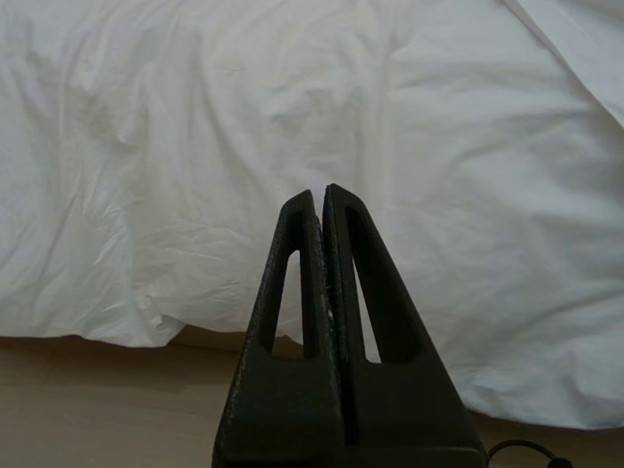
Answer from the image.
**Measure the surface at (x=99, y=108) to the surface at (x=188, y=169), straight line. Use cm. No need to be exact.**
Roughly 14 centimetres.

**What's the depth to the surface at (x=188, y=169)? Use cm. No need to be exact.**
Roughly 49 centimetres.

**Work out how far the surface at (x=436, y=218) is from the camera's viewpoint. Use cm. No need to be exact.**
Roughly 47 centimetres.

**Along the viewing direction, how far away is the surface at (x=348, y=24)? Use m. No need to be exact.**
Roughly 0.50 metres.

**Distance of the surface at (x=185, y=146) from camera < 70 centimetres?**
Yes.

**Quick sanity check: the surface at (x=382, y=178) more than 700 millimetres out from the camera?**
No.

